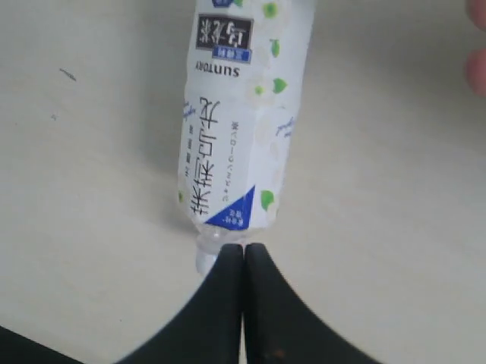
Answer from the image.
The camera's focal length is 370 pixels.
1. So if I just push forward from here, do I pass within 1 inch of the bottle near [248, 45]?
No
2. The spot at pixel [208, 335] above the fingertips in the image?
No
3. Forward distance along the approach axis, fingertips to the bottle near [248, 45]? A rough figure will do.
0.08 metres
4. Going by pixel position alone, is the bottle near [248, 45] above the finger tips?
Yes
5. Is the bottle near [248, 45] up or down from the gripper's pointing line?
Up
